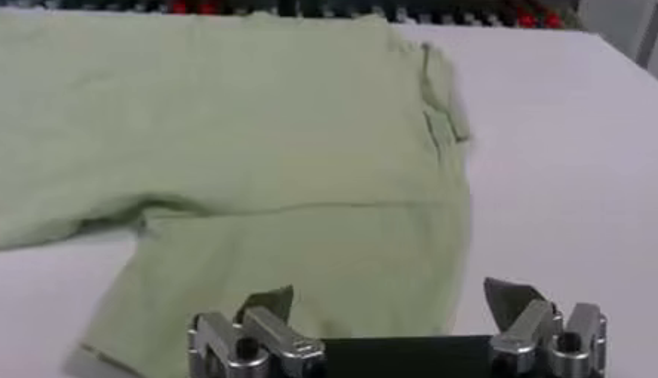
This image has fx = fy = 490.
Input: What's the distance from my viewpoint to pixel <239, 249>?
Options: 29.8 cm | 19.2 cm
Output: 29.8 cm
Input: Estimate the distance that separates pixel <144, 315> and pixel <602, 263>.
Options: 40.0 cm | 17.5 cm | 26.5 cm | 60.3 cm
Output: 26.5 cm
Input: Say how far pixel <239, 249> is from pixel <427, 184>.
Options: 42.7 cm | 24.7 cm | 8.3 cm | 14.3 cm
Output: 14.3 cm
Input: In three-dimensional space, how far apart are pixel <452, 12> and pixel <377, 178>?
Options: 133.5 cm | 204.3 cm
Output: 133.5 cm
Input: What distance separates pixel <436, 80> from the camera?
Options: 49.7 cm | 26.7 cm
Output: 49.7 cm
